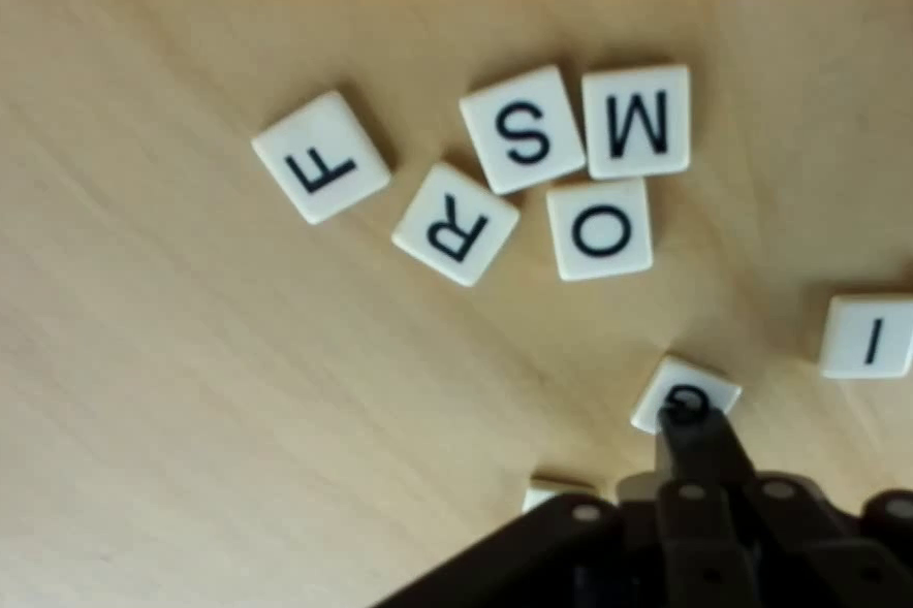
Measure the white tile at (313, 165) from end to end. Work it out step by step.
Real span ≈ 1.9 cm
Endpoints: (281, 187), (365, 132)
Span in pixels = √((365 − 281)² + (187 − 132)²) = 100 px
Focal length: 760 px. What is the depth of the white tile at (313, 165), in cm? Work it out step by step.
Distance = focal length × real span / span in pixels = 760 × 1.9 / 100 = 14.4 cm
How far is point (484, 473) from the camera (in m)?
0.18
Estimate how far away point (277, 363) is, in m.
0.17
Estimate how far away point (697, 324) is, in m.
0.16
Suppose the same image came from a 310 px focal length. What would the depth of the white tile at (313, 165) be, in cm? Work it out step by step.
Distance = focal length × real span / span in pixels = 310 × 1.9 / 100 = 5.9 cm
